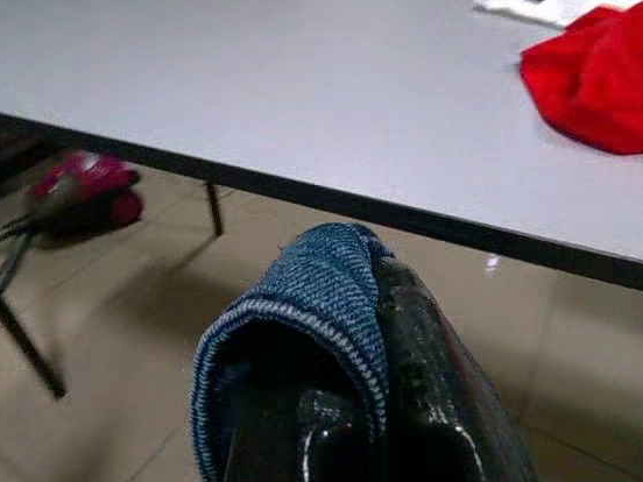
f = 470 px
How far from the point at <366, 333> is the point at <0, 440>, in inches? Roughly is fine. 42
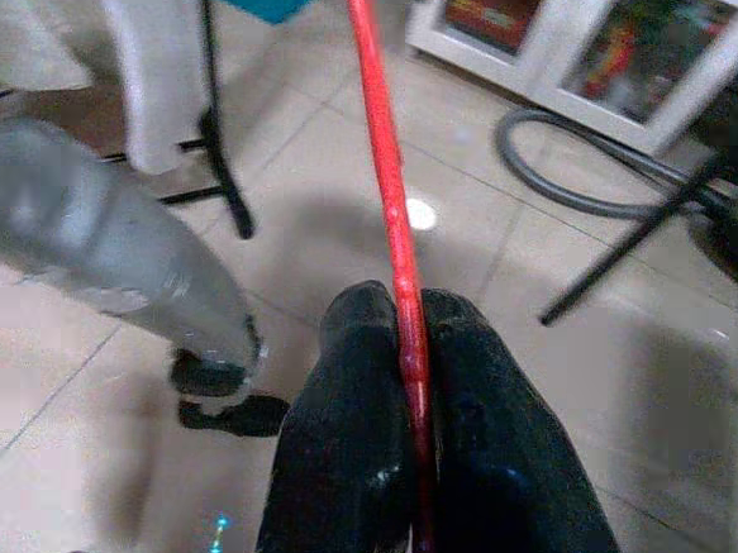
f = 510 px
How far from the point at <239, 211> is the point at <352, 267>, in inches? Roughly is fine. 10
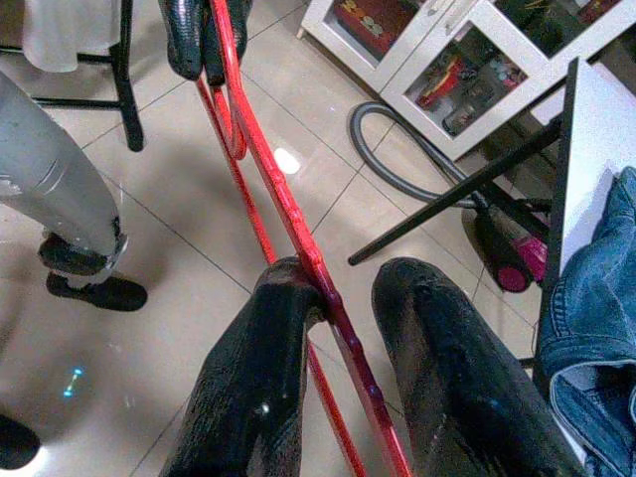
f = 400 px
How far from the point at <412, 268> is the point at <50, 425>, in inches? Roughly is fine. 32
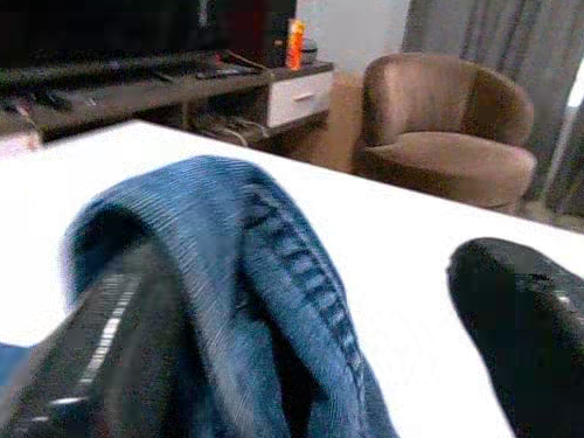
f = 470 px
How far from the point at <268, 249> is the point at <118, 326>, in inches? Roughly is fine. 2
